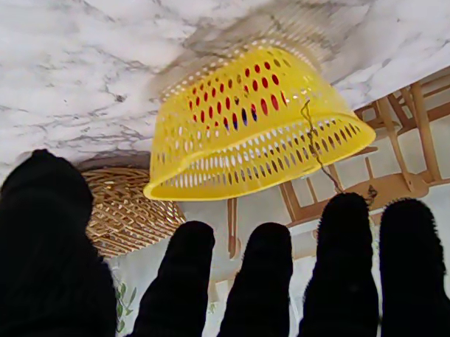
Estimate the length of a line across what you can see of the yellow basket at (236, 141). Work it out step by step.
Real span ≈ 13.4 cm
Opposite edges: (150, 163), (330, 86)
Span in pixels = √((330 − 150)² + (163 − 86)²) = 196 px
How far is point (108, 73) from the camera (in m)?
0.26
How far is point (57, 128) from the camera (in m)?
0.31
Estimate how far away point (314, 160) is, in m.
0.38
